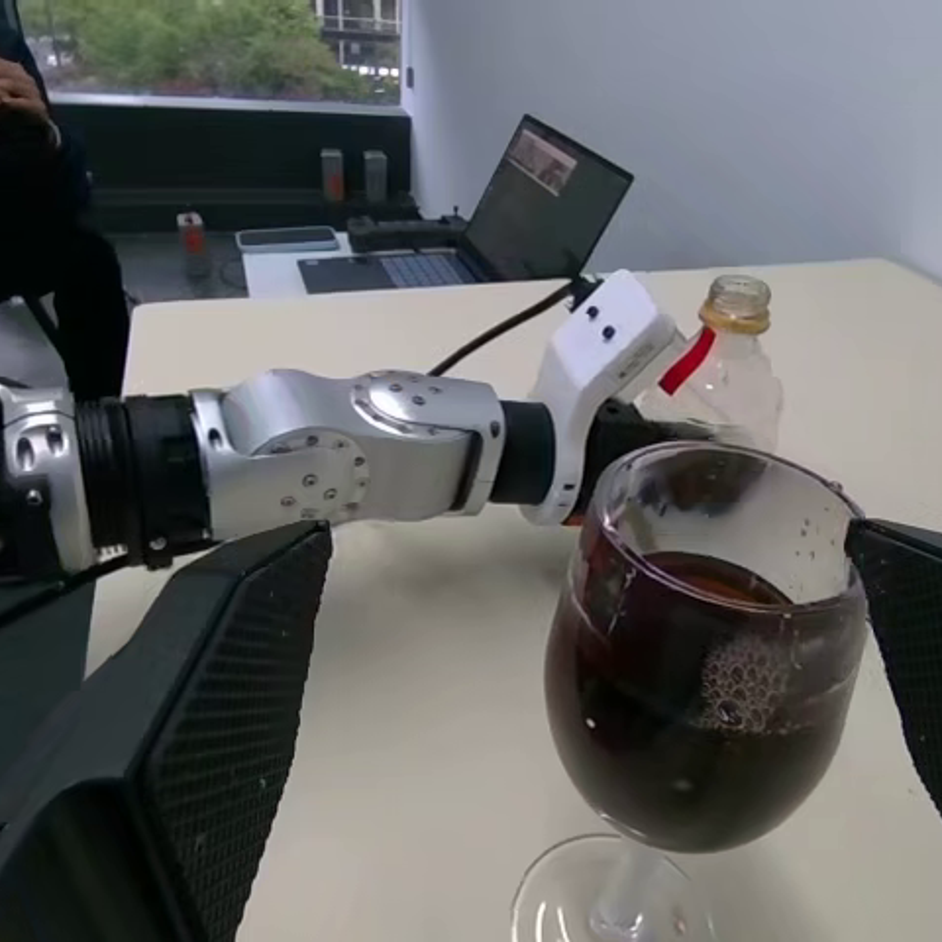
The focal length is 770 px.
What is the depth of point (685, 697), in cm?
15.5
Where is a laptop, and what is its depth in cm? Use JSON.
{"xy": [552, 197], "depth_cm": 107.2}
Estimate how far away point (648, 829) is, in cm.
17.5
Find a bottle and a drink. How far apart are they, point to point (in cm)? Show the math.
Bottle: at (723, 383), depth ≈ 40.4 cm
Drink: at (697, 707), depth ≈ 15.5 cm
Difference across the image ≈ 12.0 cm
Depth difference = 40.4 − 15.5 = 24.9 cm
Straight-line distance = √(difference across the image² + depth difference²) = √(12.0² + 24.9²) = 27.6 cm
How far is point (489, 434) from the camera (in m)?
0.317
